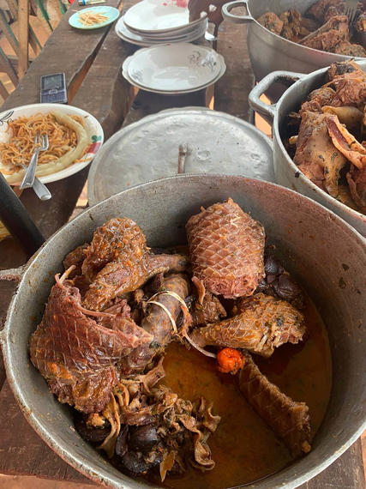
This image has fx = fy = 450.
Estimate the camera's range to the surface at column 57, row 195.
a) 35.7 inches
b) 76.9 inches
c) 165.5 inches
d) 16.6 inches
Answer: a) 35.7 inches
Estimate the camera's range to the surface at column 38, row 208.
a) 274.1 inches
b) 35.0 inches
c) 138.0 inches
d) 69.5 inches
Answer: b) 35.0 inches
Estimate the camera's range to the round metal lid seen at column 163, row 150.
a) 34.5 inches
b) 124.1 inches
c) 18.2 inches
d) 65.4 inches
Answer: a) 34.5 inches
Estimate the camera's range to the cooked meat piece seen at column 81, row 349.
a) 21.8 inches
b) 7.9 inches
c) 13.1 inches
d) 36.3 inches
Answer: a) 21.8 inches
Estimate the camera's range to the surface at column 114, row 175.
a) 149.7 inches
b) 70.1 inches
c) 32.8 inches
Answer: c) 32.8 inches
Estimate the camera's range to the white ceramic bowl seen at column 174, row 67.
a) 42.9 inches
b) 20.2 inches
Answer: a) 42.9 inches
